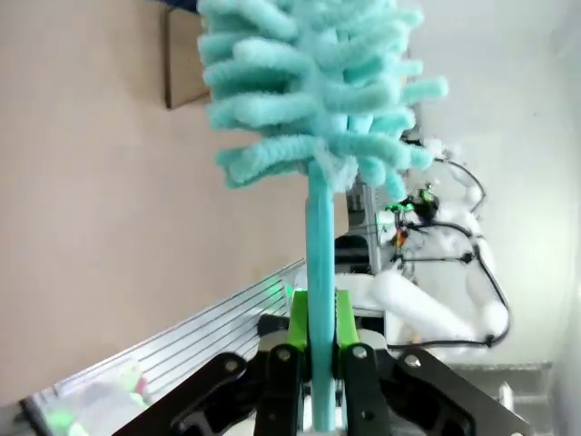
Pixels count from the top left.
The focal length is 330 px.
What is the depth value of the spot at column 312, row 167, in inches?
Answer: 4.3 in from the camera.
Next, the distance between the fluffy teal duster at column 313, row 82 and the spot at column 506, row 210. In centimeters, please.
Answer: Around 368.3 cm, point to point.
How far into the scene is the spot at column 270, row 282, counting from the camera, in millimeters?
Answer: About 1037 mm.
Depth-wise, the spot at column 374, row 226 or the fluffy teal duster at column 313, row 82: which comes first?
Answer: The fluffy teal duster at column 313, row 82 sits closer.
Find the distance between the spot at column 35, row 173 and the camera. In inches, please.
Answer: Depth: 12.8 in.
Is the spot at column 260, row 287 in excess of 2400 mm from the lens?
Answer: No
